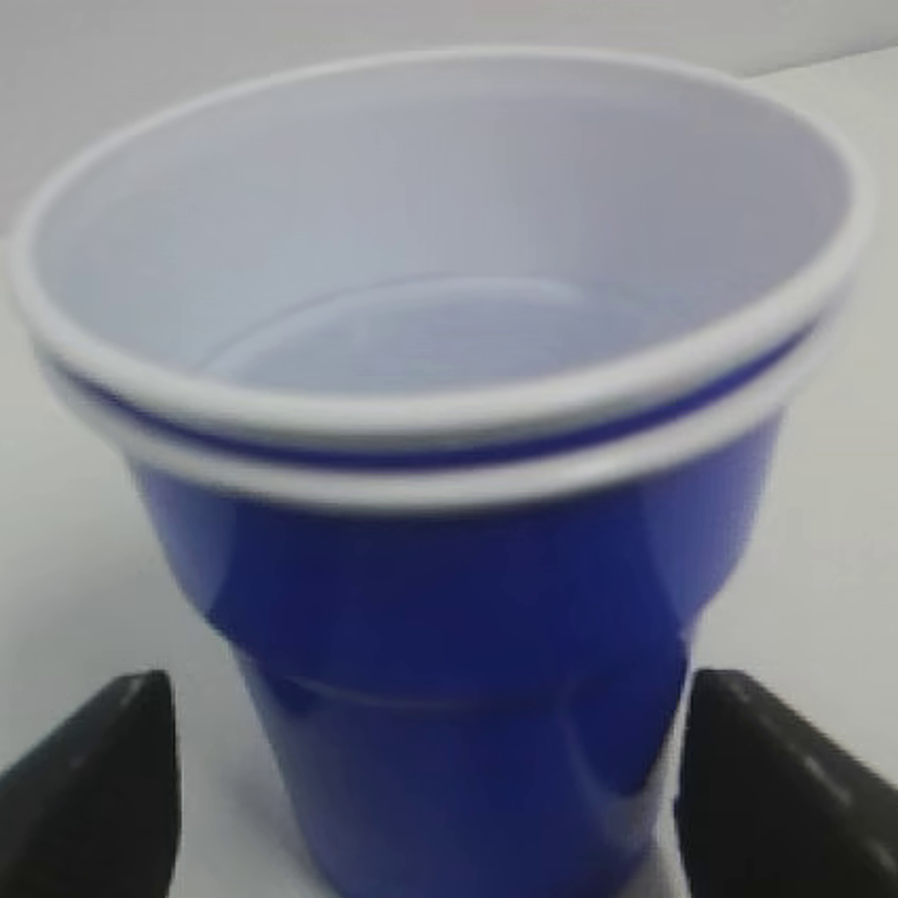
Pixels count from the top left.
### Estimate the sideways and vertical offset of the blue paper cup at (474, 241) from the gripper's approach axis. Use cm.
It's 0.6cm to the right and 5.3cm up in the gripper's frame.

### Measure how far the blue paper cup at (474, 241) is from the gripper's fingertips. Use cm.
About 6.2cm from the blue paper cup at (474, 241).

